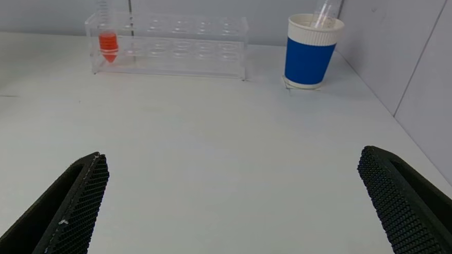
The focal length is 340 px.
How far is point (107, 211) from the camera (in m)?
0.29
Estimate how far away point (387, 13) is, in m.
0.48
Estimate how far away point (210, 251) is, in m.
0.26
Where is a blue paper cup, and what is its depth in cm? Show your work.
Position in the image: (311, 42)
Endpoints: (310, 88), (316, 28)
Size in pixels = sqrt((316 - 310)**2 + (88 - 28)**2) = 60 px
True size ~ 8.7 cm
Distance from the camera = focal length * true size / size in pixels = 340 * 8.7 / 60 = 49.3 cm
